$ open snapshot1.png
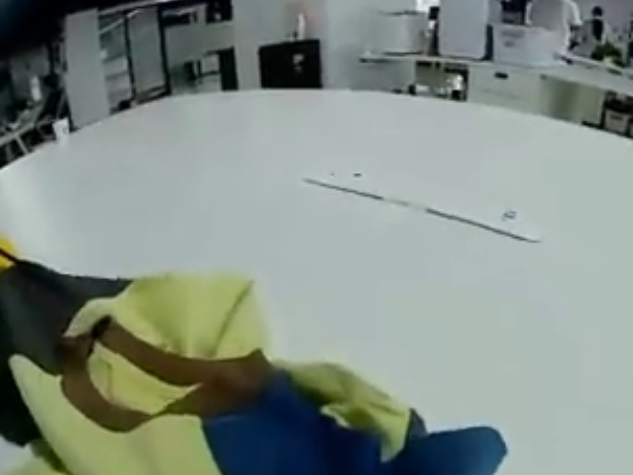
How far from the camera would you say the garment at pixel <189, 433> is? 15.6 cm.
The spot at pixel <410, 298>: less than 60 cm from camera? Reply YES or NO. YES.
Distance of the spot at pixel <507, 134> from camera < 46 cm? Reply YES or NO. NO.
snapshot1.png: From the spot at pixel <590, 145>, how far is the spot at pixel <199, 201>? 64.5 cm.
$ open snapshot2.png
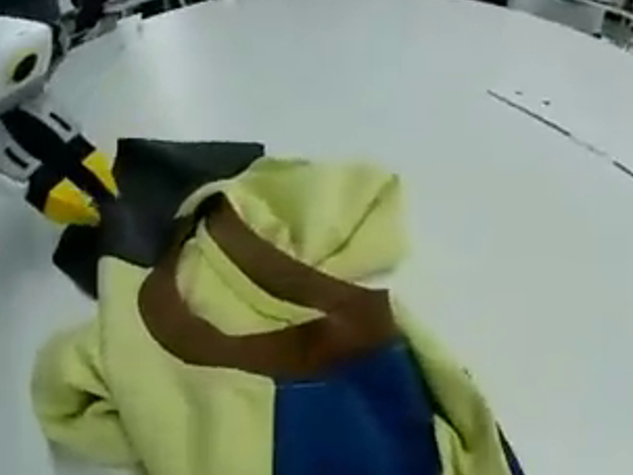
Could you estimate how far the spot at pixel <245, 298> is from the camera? 18.5 cm.
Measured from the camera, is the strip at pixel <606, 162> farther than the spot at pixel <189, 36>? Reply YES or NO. NO.
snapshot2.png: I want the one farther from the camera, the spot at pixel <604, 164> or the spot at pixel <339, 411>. The spot at pixel <604, 164>.
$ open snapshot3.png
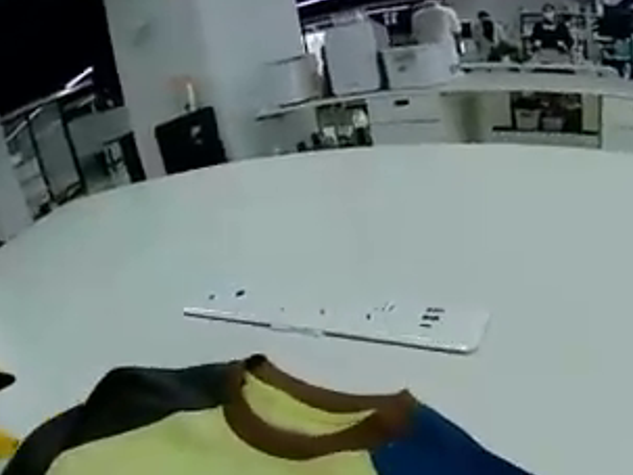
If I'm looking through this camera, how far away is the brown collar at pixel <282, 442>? 24.1 cm.
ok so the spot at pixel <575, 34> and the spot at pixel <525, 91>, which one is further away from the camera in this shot The spot at pixel <575, 34>.
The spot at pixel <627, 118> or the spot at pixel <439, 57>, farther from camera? The spot at pixel <439, 57>.
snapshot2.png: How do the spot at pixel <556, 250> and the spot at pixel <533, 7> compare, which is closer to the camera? The spot at pixel <556, 250>.
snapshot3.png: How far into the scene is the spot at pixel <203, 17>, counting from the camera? 248.7 cm.
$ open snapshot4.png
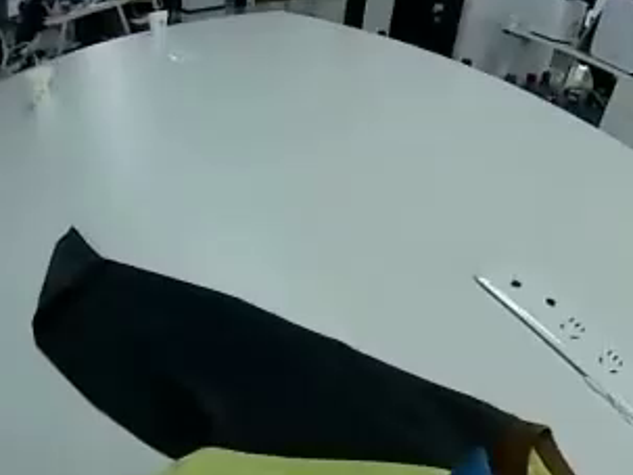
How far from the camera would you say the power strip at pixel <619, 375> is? 26.1 cm.
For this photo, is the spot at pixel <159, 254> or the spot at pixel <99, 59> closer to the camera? The spot at pixel <159, 254>.
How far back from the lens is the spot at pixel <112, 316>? 30.3 cm.
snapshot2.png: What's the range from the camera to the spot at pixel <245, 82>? 53.2 cm.
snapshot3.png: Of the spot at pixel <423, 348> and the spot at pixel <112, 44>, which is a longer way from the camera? The spot at pixel <112, 44>.
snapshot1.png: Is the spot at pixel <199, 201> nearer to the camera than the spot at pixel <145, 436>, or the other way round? The spot at pixel <145, 436>.
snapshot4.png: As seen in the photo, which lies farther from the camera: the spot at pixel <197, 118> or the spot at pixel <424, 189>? The spot at pixel <197, 118>.
